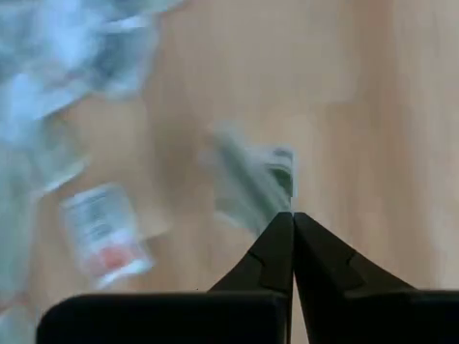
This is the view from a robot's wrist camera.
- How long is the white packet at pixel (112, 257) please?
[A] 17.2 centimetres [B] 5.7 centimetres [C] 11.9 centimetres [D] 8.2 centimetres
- [B]
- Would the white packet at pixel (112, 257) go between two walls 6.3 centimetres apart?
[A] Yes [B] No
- [A]
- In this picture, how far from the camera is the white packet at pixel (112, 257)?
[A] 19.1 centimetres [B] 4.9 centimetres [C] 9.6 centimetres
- [A]
